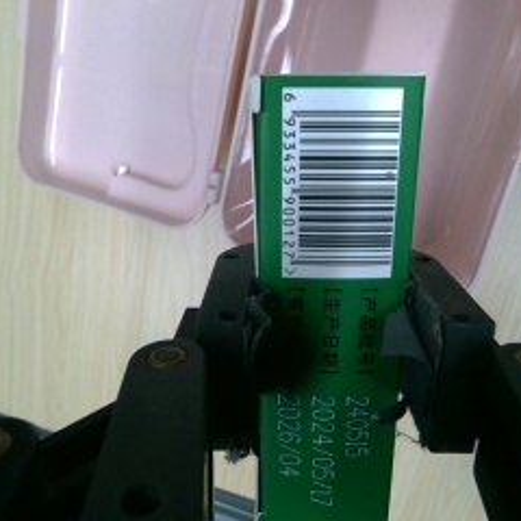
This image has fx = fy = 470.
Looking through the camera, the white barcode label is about 3.3 inches away.
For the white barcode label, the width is 0.8 inches.
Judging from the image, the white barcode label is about 1.3 inches long.
